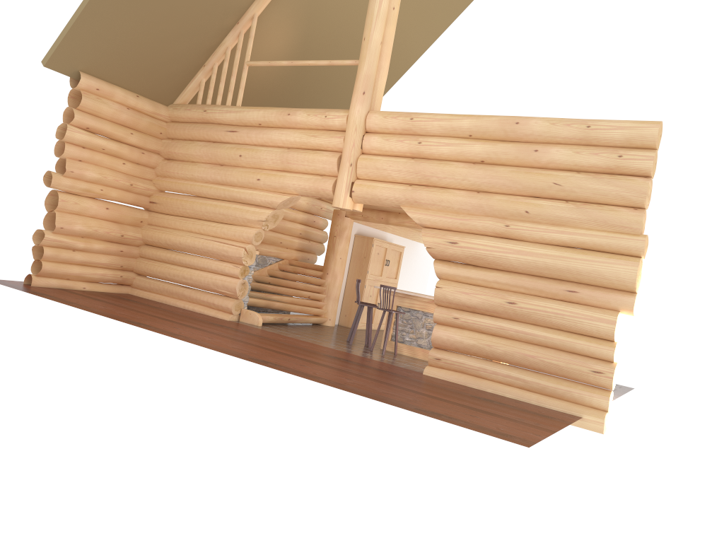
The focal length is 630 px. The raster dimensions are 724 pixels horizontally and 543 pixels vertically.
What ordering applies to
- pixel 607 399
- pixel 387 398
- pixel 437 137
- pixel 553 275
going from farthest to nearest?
pixel 437 137 → pixel 553 275 → pixel 607 399 → pixel 387 398

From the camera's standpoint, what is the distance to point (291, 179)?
12394mm

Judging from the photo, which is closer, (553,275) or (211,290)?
(553,275)

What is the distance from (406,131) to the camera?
446 inches

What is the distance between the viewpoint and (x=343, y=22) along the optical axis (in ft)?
50.7

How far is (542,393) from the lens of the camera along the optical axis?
962cm

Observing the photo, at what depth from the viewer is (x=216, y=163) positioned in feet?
44.7

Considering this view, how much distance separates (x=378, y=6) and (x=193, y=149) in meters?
5.09

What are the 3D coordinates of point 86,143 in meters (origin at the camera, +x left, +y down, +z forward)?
(5.61, -2.61, 12.77)

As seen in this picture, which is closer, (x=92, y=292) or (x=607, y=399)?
(x=607, y=399)

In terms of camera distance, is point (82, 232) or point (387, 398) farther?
point (82, 232)

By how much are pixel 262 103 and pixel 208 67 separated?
2249 mm

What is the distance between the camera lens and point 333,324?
15772mm

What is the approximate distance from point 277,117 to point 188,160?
8.64ft

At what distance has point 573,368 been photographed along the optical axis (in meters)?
9.36

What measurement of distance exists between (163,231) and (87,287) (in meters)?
1.99

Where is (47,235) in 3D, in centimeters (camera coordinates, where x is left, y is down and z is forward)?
(625, -71, 1244)

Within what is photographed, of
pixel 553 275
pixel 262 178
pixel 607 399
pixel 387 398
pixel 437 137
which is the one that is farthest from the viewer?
pixel 262 178

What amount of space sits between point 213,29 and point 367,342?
747 centimetres

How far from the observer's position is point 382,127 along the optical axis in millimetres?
11553

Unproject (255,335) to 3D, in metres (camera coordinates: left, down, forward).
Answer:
(1.93, 1.16, 11.40)

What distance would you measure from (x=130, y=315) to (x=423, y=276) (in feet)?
37.1

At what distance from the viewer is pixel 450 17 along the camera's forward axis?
57.5 ft
